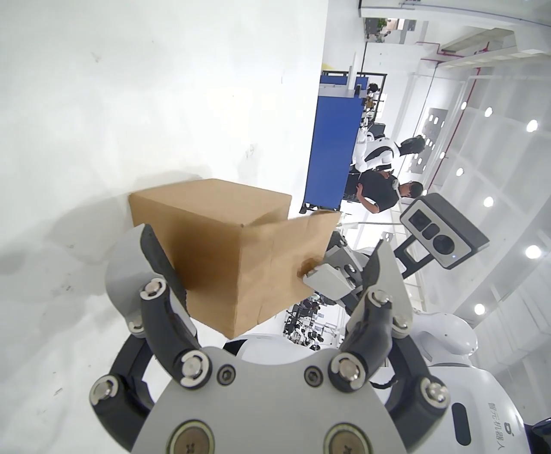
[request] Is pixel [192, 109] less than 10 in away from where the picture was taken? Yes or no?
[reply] Yes.
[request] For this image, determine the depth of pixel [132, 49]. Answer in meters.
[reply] 0.101 m.
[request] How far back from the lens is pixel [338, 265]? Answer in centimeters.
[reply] 20.8 cm.
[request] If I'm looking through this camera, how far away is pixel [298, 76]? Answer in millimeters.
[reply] 356 mm.
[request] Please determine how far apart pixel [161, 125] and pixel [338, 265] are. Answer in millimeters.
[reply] 191 mm.
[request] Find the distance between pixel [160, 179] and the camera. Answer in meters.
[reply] 0.143 m.
